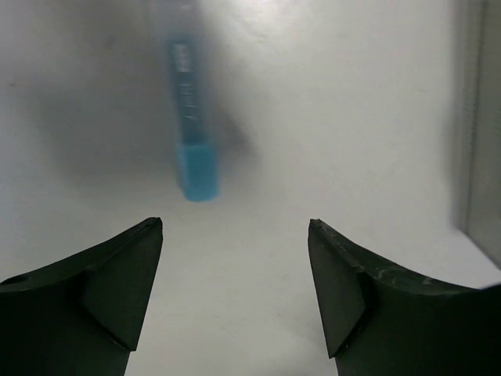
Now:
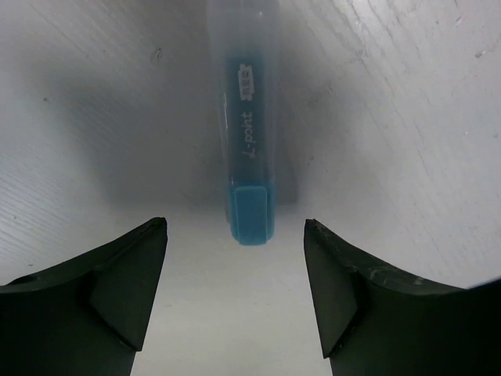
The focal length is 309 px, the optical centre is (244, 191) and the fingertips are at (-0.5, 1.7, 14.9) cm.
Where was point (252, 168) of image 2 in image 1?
[196, 130]
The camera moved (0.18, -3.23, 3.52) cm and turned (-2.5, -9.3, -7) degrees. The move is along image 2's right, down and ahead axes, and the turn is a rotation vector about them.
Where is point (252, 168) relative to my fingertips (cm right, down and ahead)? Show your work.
Same point in image 1: (196, 130)
Lens distortion: small
Without the rotation = (196, 130) rotated by (2.5, 9.3, 7) degrees = (255, 114)
Parallax in y = 114 − 168 = -54 px
Pixels from centre = 114 − 191 = -77 px
Depth = (focal length × move down − pixels from centre × move ahead) / parallax = (309 × (-3.23) − (-77) × 3.52) / (-54) = (-998.07 − (-271.04)) / (-54) = -727.03 / (-54) = 13.5 cm
Right of the camera = (x − centre x) × depth / focal length = (252 − 244) × 13.5 / 309 = 0.3 cm
Down from the camera = (y − centre y) × depth / focal length = (168 − 191) × 13.5 / 309 = -1.0 cm
From the fingertips = (right, down, depth) − fingertips = (0.3, -1.0, 13.5) − (-0.5, 1.7, 14.9) = (0.8, -2.7, -1.4) cm
Would the fingertips close on that exact spot? no
